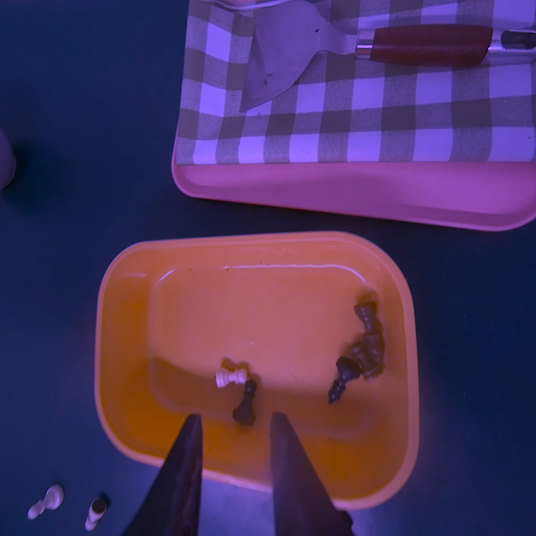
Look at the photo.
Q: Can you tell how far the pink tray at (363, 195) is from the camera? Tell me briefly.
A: 0.254m or so.
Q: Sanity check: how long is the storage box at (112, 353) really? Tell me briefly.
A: Roughly 0.244m.
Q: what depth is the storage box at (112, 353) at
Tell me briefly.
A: Roughly 0.274m.
